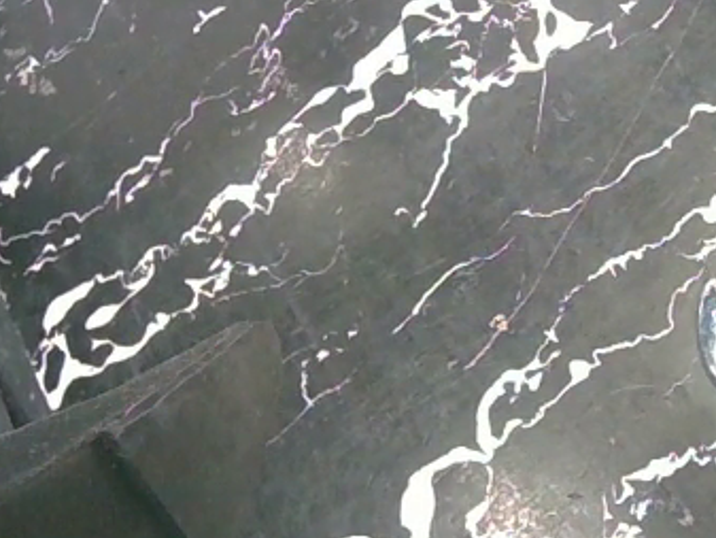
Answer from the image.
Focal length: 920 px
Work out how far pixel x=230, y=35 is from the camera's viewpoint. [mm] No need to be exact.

approximately 387 millimetres

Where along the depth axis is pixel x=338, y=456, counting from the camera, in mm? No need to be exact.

approximately 328 millimetres

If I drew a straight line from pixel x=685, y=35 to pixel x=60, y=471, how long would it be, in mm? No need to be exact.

approximately 270 millimetres

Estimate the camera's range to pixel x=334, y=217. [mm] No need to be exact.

approximately 349 millimetres

